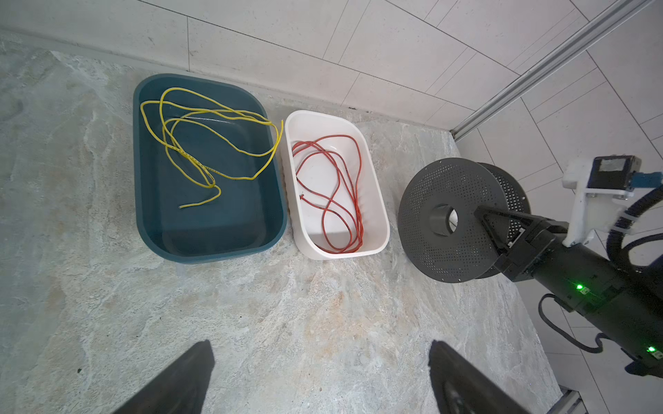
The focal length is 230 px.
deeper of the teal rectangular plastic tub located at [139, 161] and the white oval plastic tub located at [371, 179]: The white oval plastic tub
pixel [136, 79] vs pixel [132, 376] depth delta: 11.1 cm
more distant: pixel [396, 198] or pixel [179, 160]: Pixel [396, 198]
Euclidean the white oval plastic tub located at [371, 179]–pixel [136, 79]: 40.3 cm
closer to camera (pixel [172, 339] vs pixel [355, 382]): Pixel [172, 339]
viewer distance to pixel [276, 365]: 30.6 cm
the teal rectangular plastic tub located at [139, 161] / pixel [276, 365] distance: 28.3 cm
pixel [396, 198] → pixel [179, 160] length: 42.2 cm
